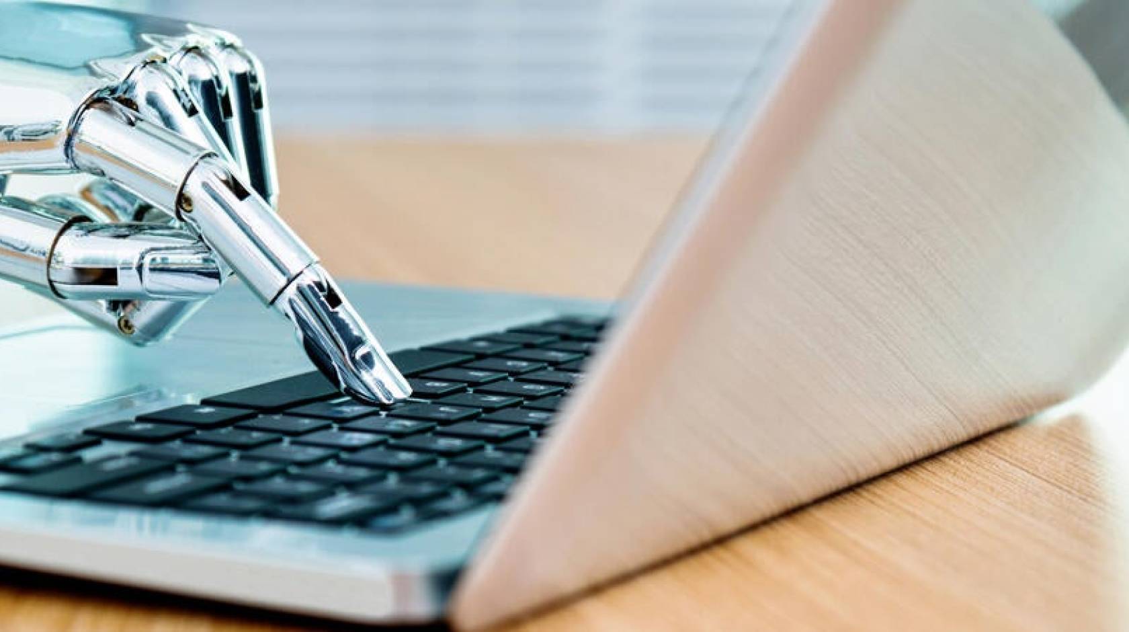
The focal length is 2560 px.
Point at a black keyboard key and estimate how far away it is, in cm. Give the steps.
Position in the image: (160, 489)
Edges: (89, 497), (226, 481)
Size in the image = sqrt((226 - 89)^2 + (497 - 481)^2) = 138 px
Real size ≈ 2.9 cm
Depth = focal length * real size / size in the image = 2560 * 2.9 / 138 = 53.8 cm
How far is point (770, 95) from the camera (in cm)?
51.2
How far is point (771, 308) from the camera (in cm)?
53.8
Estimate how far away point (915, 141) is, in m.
0.561
